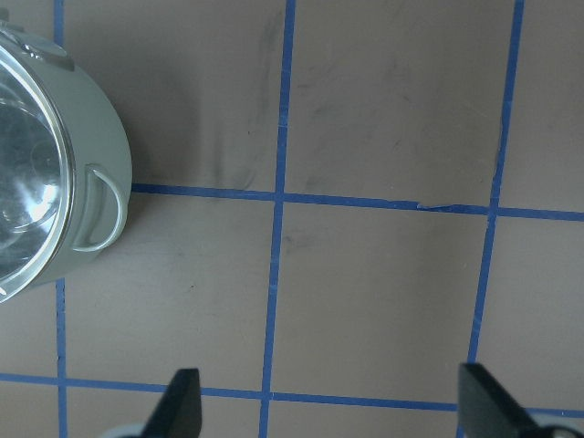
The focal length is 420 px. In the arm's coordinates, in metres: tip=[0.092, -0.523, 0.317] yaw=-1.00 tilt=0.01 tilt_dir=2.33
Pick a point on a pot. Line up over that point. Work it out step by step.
Pot: at (87, 164)
Spot straight below the gripper: (309, 244)
Offset right in the picture ≈ -0.194 m
Offset up in the picture ≈ 0.088 m
Picture right, in the arm's axes = (cos(yaw), sin(yaw)) = (cos(-1.00), sin(-1.00)) = (0.540, -0.841)
Picture up, in the arm's axes = (-sin(yaw), cos(yaw)) = (0.841, 0.540)
Move = offset right × picture right + offset up × picture up = -0.194 × (0.540, -0.841) + 0.088 × (0.841, 0.540) = (-0.031, 0.211) m
New position = tip + move = (0.092, -0.523) + (-0.031, 0.211) = (0.061, -0.312) m
Length of the move = √((-0.031)² + 0.211²) = 0.213 m
Already lined up (within 0.02 m)? 0.213 ≥ 0.02, so no
